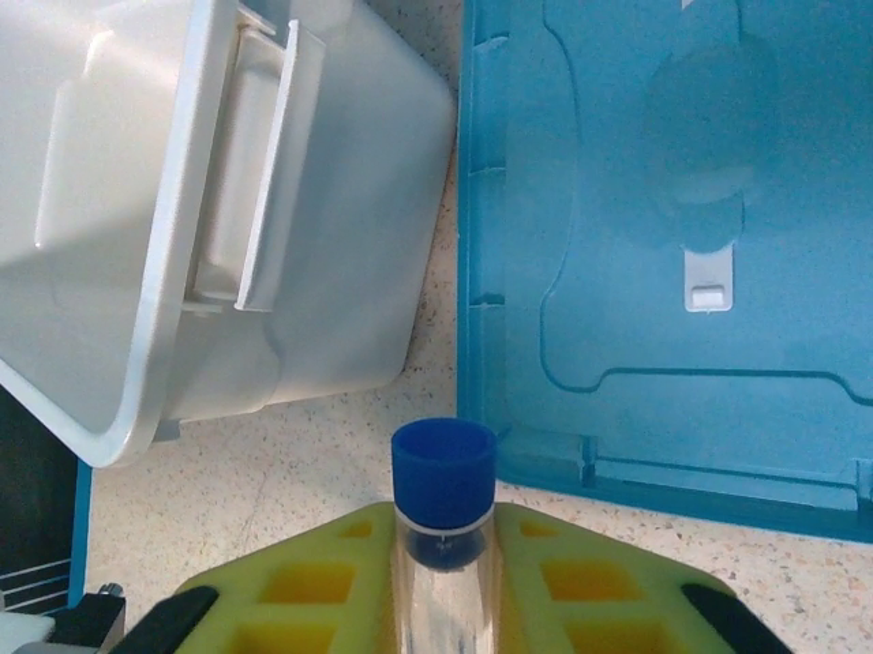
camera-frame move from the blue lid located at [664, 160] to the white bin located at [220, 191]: 17.9 centimetres left, 2.9 centimetres down and 5.6 centimetres back
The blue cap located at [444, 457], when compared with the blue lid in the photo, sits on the left.
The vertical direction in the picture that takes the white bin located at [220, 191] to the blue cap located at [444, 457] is down.
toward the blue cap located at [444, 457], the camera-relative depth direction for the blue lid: closer
